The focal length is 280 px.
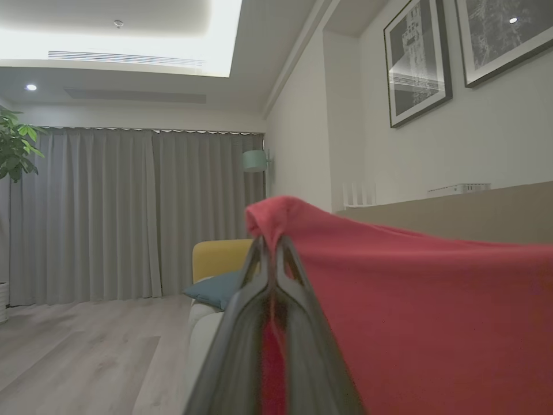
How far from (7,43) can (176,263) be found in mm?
2789

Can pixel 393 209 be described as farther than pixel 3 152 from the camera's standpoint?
No

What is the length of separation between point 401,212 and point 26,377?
2.18 meters

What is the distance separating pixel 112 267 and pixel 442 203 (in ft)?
11.49

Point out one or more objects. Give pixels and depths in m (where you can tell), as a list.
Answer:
- blue cushion (215, 288): 1.653 m
- red cloth (449, 323)

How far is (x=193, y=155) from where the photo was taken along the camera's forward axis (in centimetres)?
369.8

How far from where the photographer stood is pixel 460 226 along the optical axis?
0.97 metres

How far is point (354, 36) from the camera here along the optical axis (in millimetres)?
2077

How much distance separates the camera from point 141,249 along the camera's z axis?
11.127 feet

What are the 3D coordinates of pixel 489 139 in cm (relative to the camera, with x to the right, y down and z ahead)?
(86.0, -27.6, 114.4)

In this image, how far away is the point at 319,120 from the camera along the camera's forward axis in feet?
6.93

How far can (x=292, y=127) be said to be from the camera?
275.6 centimetres

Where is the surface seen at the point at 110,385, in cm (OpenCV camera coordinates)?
(-86.2, 92.6, 137.4)

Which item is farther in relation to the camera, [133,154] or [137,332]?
[133,154]

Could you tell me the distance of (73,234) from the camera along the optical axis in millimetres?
3223

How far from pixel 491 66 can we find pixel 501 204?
61.9cm

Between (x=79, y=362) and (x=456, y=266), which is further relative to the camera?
(x=79, y=362)

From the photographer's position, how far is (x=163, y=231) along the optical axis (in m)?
3.51
